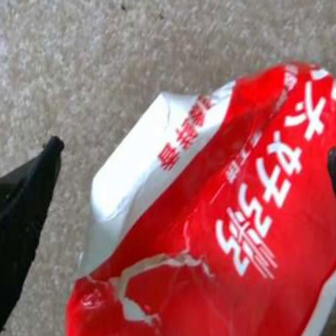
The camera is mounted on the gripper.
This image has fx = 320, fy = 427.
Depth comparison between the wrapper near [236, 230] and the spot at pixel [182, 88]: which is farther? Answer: The spot at pixel [182, 88], I'd say.
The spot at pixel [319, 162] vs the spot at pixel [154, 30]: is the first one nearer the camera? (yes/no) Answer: Yes.
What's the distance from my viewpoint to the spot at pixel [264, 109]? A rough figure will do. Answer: About 0.13 meters.
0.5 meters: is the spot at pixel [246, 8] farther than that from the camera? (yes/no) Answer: No.
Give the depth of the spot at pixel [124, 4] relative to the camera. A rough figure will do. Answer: It's about 0.22 meters away.
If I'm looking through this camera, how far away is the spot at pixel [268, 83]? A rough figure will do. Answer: 0.13 meters from the camera.
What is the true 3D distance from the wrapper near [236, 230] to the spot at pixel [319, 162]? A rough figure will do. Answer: Just about 0.04 meters.
